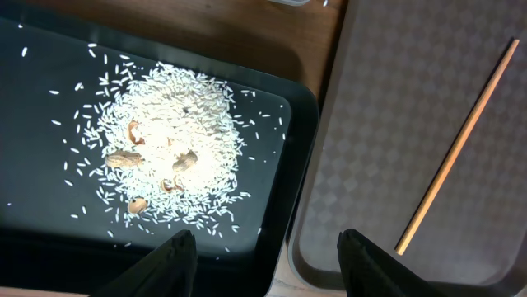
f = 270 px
Along the approach axis only, how far from the fingertips to the loose white rice scraps near x=172, y=157?

About 0.120 m.

Along the approach axis only, how far from the fingertips to the shallow black rectangular tray near x=49, y=239?

About 0.091 m.

How much do the fingers need to go left or right to get in line with the shallow black rectangular tray near x=49, y=239?

Roughly 0.177 m left.

